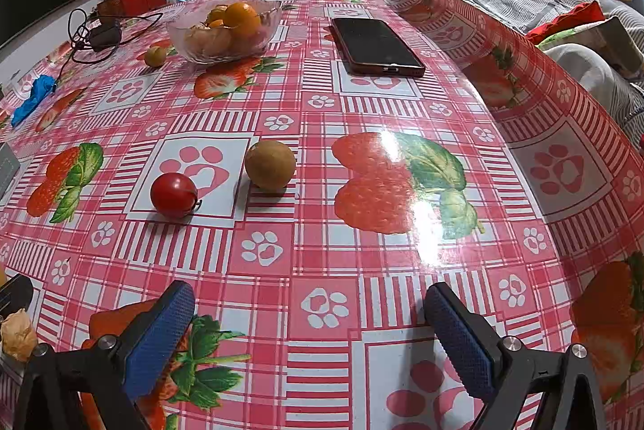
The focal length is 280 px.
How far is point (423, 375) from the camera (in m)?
0.090
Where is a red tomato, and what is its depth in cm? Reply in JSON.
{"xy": [174, 195], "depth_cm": 12.1}
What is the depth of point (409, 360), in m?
0.095
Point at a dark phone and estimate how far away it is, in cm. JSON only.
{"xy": [375, 48], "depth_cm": 24.3}
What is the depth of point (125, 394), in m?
0.045
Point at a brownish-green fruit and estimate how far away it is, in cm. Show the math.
Pixel: (271, 166)
Edges: (246, 152), (291, 178)
Size in the image = √((291 − 246)² + (178 − 152)²) = 52 px
Physical size ≈ 2.6 cm
Distance = focal length × physical size / size in the image = 280 × 2.6 / 52 = 14.0 cm
